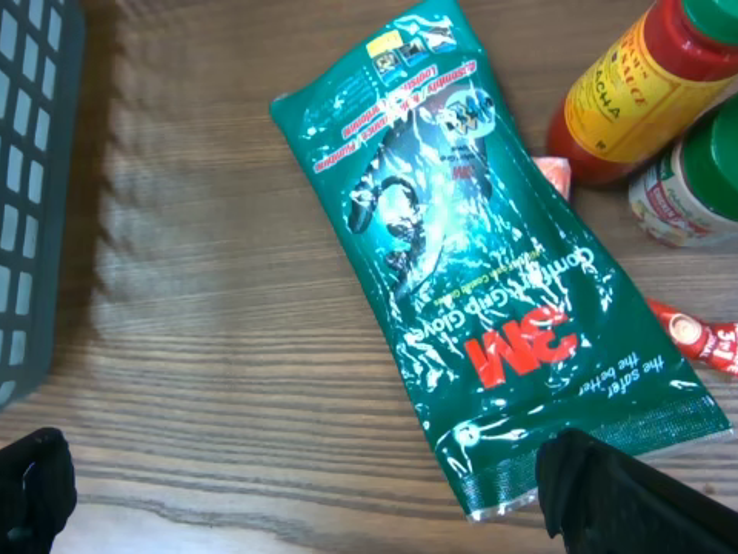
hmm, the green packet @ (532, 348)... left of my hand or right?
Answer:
right
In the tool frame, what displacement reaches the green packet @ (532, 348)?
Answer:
right 12.0 centimetres, down 8.2 centimetres, forward 15.7 centimetres
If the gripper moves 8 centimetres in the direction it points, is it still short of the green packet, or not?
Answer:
yes
